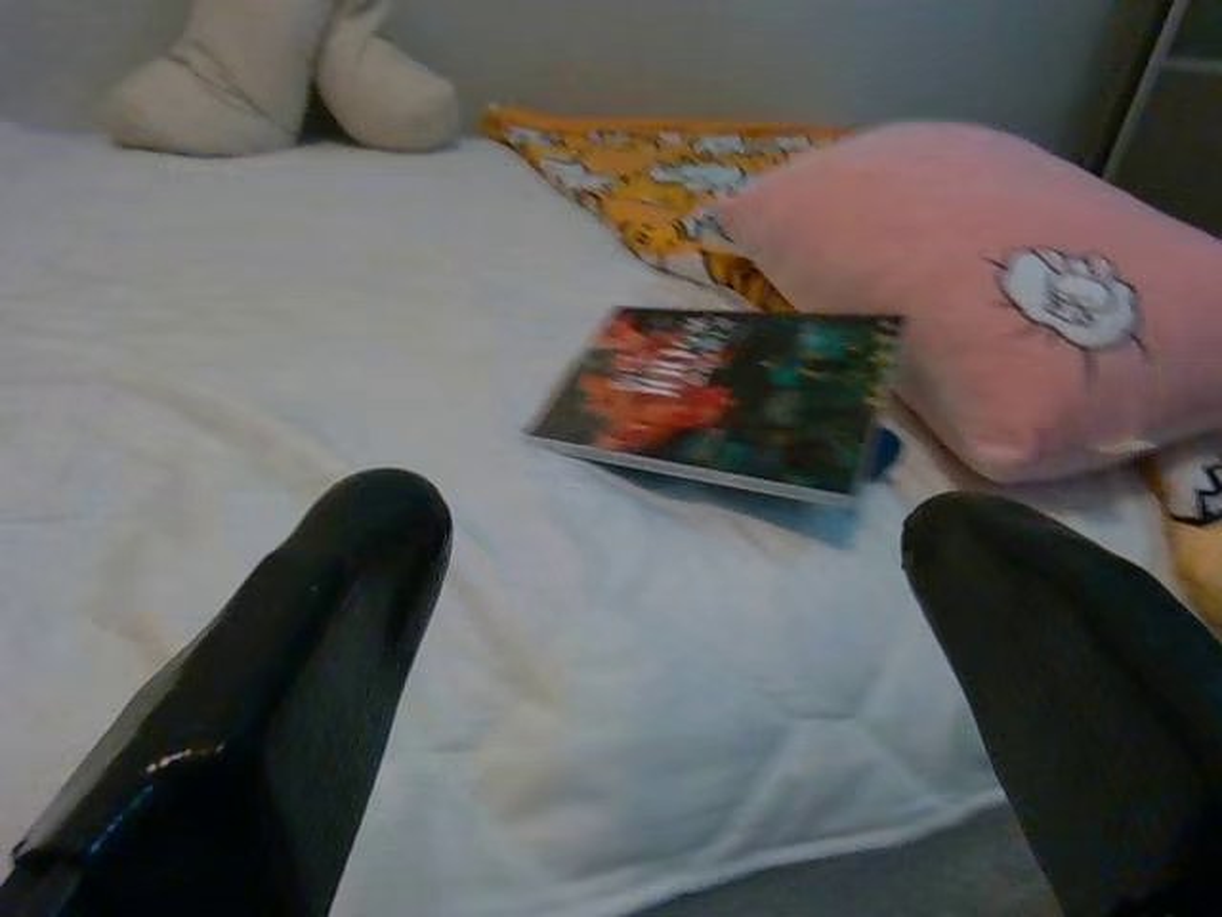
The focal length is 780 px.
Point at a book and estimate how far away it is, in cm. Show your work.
Pixel: (724, 396)
Opposite edges: (548, 398), (880, 411)
Size in the image = √((880 − 548)² + (411 − 398)²) = 332 px
Real size ≈ 20.2 cm
Distance from the camera = focal length × real size ÷ size in the image = 780 × 20.2 ÷ 332 = 47.5 cm
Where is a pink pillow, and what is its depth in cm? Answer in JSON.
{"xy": [995, 289], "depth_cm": 47.0}
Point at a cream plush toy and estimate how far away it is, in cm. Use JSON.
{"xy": [277, 77], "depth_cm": 104.2}
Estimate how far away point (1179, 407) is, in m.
0.454
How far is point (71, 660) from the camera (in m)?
0.310
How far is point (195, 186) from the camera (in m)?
0.877
